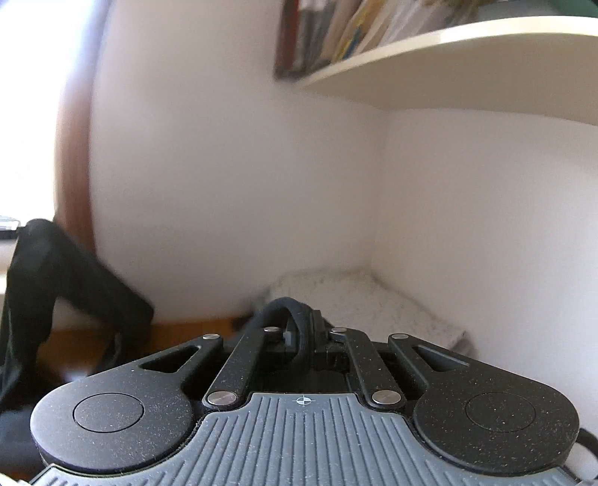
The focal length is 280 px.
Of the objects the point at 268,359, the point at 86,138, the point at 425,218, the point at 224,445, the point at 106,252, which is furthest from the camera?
the point at 425,218

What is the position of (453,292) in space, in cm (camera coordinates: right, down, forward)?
(25.8, 7.1, 44.1)

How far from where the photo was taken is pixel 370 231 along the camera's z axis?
1.821 ft

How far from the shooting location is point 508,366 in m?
0.339

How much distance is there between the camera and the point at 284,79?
389 mm

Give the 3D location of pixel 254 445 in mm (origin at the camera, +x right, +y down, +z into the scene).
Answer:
(-10, 38, 44)

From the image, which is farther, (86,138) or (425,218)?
(425,218)

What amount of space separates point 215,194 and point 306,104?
212 mm

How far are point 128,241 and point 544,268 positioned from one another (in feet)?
2.075

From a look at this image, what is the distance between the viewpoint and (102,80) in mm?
271

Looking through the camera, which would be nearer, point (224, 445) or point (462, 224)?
point (224, 445)

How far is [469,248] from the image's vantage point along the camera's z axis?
16.11 inches

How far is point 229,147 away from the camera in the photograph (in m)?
0.399

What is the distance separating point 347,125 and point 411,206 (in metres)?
0.196

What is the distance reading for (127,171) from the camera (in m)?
0.342

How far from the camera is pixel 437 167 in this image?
445mm

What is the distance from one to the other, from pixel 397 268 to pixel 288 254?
0.751 ft

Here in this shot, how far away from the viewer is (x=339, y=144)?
1.527 ft

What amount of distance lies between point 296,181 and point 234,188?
0.347ft

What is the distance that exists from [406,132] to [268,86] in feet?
0.896

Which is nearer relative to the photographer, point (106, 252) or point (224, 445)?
point (224, 445)

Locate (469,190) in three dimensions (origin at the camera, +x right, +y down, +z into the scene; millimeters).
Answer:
(267, -103, 395)

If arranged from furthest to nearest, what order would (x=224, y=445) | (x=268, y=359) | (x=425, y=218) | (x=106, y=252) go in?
1. (x=425, y=218)
2. (x=106, y=252)
3. (x=268, y=359)
4. (x=224, y=445)
